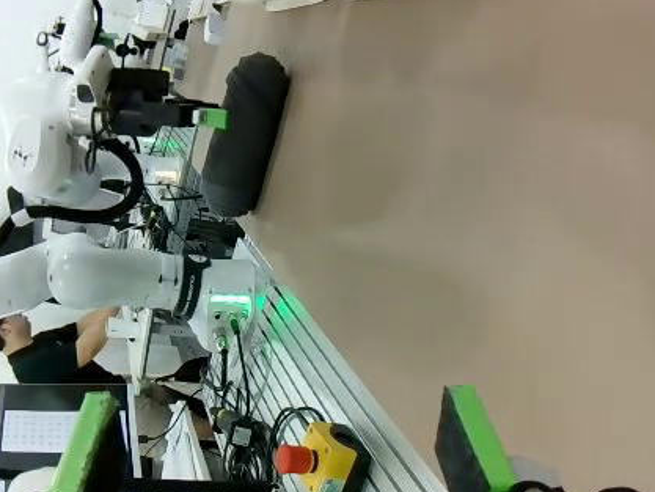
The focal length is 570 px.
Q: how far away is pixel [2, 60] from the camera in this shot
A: approx. 144.7 in
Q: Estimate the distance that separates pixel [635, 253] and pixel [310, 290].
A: approx. 14.1 in
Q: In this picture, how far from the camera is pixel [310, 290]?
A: approx. 22.2 in
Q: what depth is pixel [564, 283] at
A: approx. 11.3 in
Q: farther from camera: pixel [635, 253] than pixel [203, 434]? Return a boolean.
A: false
